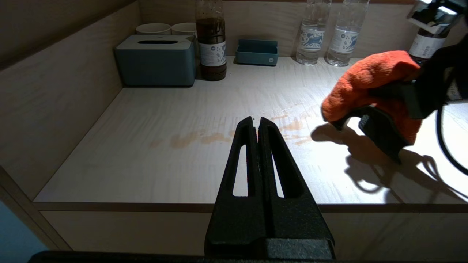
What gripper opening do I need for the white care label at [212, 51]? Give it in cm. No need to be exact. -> Somewhere near 6 cm.
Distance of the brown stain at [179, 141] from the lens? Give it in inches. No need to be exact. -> About 16 in.
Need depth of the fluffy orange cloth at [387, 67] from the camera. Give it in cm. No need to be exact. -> Maybe 32 cm.
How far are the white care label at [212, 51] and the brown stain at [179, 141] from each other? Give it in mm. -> About 239 mm, straight-line.
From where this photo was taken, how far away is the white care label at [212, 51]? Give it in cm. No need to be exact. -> Roughly 53 cm from the viewpoint.
